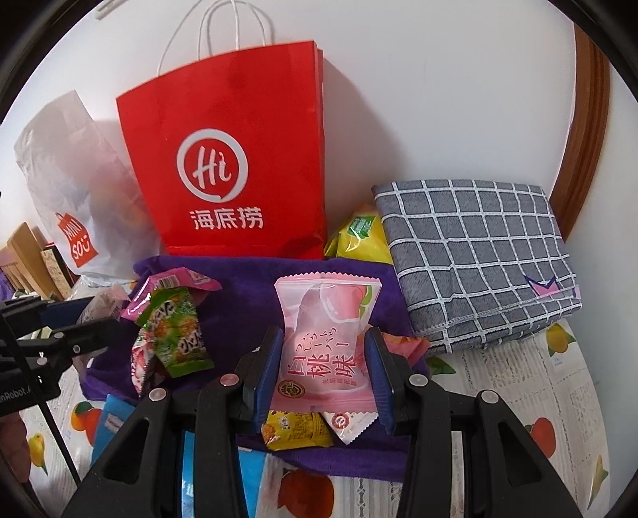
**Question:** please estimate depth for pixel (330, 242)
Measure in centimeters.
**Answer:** 30.9

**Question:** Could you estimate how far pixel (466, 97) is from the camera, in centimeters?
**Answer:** 23.9

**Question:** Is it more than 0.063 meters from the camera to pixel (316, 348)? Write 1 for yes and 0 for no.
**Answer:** 1

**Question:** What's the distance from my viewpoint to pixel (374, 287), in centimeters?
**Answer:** 11.7

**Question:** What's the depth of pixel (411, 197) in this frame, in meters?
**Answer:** 0.301

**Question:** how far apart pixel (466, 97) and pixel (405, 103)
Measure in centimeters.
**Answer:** 9.8

